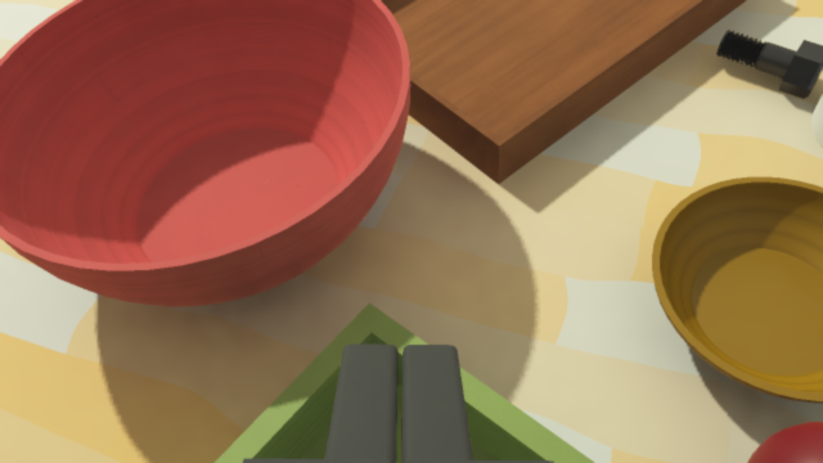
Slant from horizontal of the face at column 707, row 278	0 degrees
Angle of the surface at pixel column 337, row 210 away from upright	5 degrees
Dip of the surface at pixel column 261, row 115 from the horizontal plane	45 degrees
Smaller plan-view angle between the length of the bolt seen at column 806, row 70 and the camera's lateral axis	36 degrees
